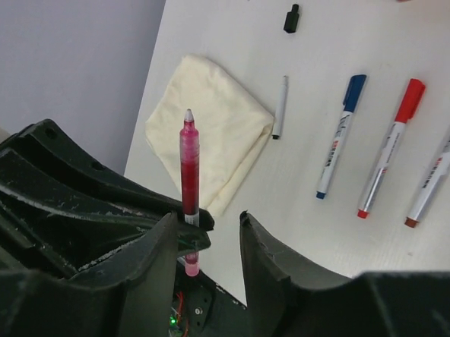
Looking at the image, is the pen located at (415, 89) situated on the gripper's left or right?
right

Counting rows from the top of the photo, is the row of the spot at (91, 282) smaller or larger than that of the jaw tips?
larger

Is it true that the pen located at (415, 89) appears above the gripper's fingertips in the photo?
yes

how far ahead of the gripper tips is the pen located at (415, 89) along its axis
0.158 meters

